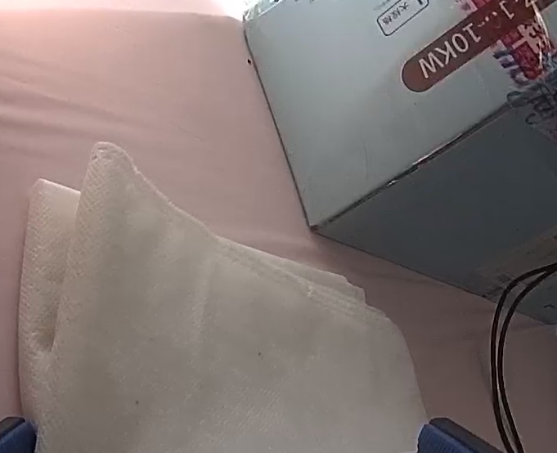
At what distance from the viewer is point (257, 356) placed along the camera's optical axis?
0.198m

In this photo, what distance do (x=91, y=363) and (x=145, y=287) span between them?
0.106 ft

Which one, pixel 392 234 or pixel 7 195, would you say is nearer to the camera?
pixel 7 195

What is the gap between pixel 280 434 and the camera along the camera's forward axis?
0.612 feet

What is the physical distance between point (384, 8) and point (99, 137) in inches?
6.69

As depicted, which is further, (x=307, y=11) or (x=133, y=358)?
(x=307, y=11)

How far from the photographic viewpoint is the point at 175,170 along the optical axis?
0.857ft

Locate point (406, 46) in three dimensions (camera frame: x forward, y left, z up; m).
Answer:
(0.297, -0.065, 0.092)

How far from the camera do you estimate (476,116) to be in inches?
10.69

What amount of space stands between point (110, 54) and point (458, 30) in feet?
0.542

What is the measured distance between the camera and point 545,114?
0.274m

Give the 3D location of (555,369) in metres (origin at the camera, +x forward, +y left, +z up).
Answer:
(0.594, -0.298, -0.145)

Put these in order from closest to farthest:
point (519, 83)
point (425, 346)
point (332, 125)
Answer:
point (519, 83) → point (332, 125) → point (425, 346)

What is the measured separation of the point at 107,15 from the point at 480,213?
0.235 metres

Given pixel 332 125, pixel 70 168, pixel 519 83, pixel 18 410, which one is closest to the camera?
pixel 18 410

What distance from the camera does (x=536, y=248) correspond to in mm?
428

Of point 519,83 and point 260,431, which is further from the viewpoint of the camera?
point 519,83

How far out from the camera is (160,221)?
19.7 cm

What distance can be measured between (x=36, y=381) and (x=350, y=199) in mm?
196

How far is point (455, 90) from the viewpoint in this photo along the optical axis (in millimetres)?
279

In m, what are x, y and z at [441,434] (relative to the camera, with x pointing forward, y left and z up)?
(0.126, -0.036, -0.045)

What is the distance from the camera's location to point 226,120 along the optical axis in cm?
31.6

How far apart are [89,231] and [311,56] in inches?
8.21
